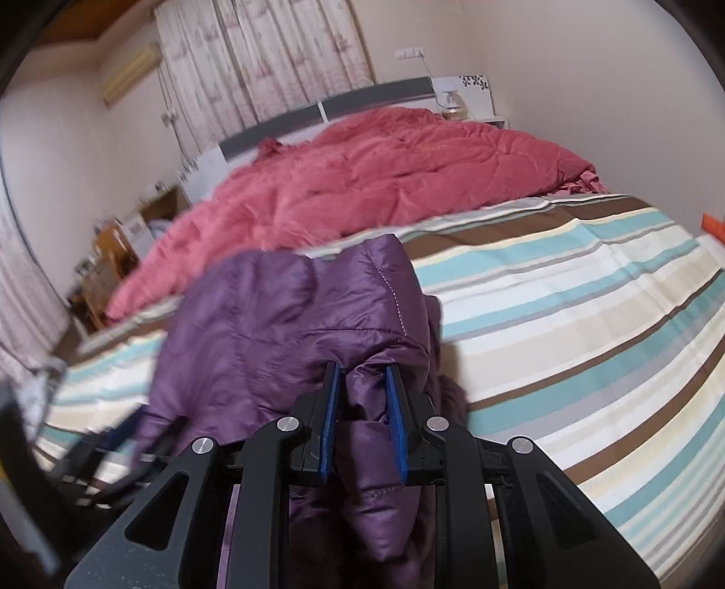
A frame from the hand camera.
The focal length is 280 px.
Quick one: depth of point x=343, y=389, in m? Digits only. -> 0.112
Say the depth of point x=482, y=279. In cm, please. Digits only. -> 29.3
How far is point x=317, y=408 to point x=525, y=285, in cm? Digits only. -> 27.1
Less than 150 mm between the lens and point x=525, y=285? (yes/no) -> no
